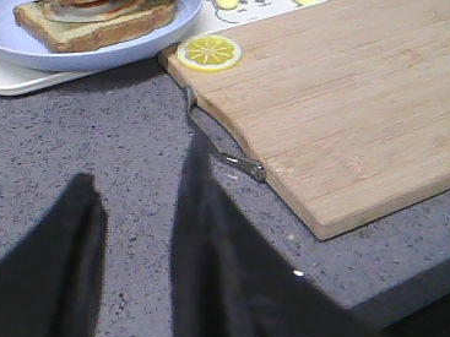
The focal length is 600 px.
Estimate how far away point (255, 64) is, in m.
0.515
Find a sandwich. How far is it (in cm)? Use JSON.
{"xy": [101, 4], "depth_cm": 55.3}
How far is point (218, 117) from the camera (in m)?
0.464
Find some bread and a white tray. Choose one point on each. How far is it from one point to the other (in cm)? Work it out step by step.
Bread: at (63, 37), depth ~ 53.0 cm
White tray: at (3, 77), depth ~ 54.2 cm
Difference in the image plane ~ 6.6 cm
Depth difference = 54.2 - 53.0 = 1.2 cm
Distance = sqrt(difference in the image plane**2 + depth difference**2) = sqrt(6.6**2 + 1.2**2) = 6.7 cm
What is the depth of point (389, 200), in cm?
38.3
